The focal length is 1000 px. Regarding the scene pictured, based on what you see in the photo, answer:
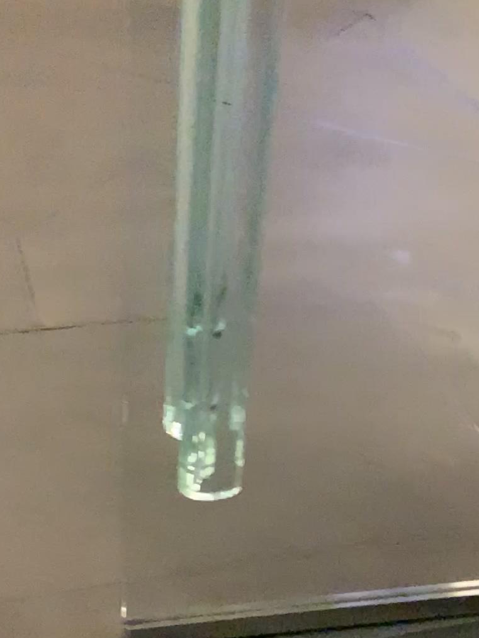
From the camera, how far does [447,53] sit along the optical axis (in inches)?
176

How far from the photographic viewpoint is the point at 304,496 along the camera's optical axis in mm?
2000

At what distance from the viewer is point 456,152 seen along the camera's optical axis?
353 cm

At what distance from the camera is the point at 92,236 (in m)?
2.83

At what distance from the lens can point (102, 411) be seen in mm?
2188

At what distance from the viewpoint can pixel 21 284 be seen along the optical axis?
2.60 m

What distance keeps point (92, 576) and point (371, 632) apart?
0.51 metres

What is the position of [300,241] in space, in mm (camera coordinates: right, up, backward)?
(175, 220, -2908)

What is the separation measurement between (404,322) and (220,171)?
140cm

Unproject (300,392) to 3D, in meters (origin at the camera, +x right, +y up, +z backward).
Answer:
(0.14, -0.17, -2.30)

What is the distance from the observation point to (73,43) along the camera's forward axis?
415 cm

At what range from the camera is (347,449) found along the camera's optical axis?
214cm

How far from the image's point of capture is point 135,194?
3.09 meters

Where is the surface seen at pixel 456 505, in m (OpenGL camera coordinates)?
(0.44, -0.38, -2.02)

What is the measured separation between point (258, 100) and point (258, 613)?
0.91m
